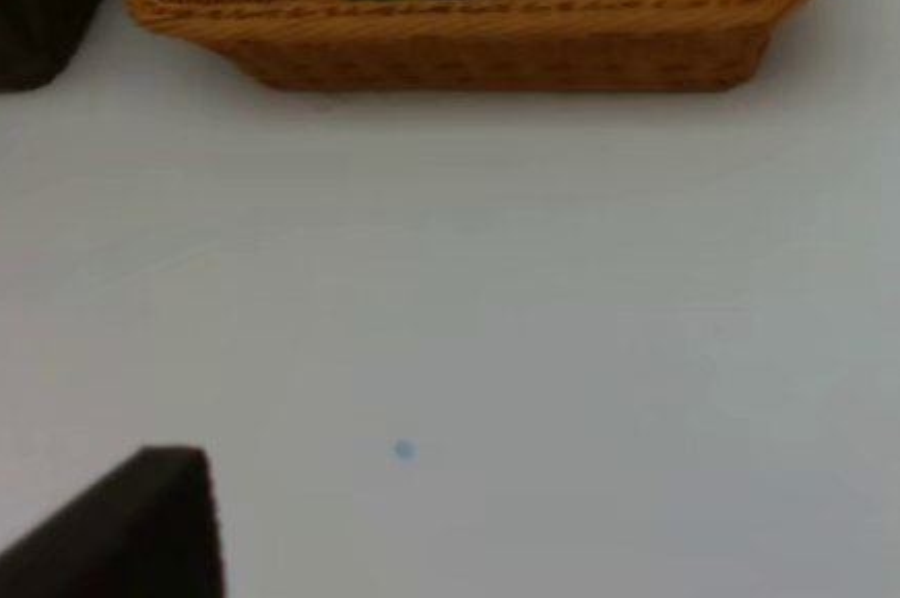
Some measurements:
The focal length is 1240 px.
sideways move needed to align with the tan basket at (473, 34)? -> Probably 5.9 centimeters left.
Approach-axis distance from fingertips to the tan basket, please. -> It's 37.6 centimeters.
